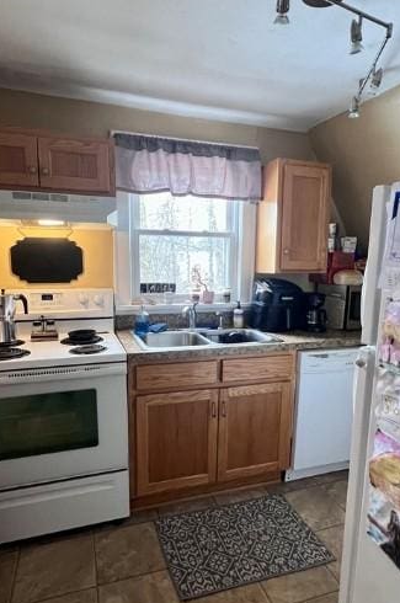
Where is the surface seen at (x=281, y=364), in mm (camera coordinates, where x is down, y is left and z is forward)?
(410, -492, 2263)

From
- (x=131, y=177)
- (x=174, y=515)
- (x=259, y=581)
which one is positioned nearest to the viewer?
(x=259, y=581)

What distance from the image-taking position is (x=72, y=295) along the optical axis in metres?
2.29

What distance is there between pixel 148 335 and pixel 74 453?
89 cm

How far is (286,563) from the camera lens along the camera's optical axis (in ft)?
5.63

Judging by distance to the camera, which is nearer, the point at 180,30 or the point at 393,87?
the point at 180,30

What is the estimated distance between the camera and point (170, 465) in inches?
80.5

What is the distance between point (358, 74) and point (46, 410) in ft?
8.30

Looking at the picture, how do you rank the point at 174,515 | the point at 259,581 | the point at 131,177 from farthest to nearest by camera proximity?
the point at 131,177 > the point at 174,515 > the point at 259,581

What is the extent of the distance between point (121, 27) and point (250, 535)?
2.63 metres

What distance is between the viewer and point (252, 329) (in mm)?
2676

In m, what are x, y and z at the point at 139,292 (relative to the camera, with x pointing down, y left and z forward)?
(-0.05, 0.46, 2.60)

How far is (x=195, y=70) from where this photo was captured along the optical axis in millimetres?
2137

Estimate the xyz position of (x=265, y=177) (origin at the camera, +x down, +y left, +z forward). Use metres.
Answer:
(-0.90, -0.46, 2.78)

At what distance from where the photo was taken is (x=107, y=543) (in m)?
1.77

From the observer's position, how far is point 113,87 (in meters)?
2.30

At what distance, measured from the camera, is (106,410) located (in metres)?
1.81

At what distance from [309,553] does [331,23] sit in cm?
252

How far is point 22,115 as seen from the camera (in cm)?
223

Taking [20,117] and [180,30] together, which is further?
[20,117]

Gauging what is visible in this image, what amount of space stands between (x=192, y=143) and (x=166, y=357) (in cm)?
155

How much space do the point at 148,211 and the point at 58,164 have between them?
2.50 feet

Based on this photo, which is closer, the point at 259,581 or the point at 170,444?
the point at 259,581
